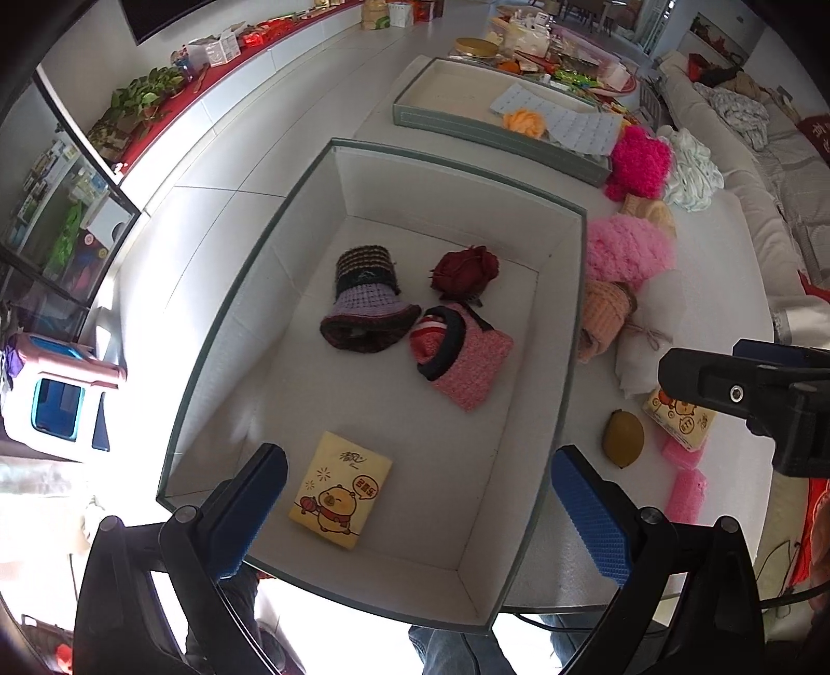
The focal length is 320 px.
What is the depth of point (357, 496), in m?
0.203
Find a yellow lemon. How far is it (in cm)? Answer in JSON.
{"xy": [623, 439], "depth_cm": 23.8}
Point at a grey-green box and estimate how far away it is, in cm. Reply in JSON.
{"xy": [566, 374], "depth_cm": 16.3}
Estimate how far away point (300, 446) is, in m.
0.232
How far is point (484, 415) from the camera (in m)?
0.246
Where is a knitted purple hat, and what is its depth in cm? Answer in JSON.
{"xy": [363, 307], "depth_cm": 21.3}
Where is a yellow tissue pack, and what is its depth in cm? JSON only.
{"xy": [340, 496], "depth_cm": 20.1}
